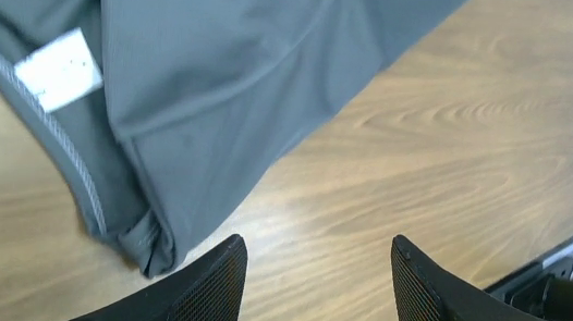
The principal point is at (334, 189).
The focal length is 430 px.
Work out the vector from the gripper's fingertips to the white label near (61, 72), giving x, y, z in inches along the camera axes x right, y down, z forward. (-4.6, -2.8, 1.7)
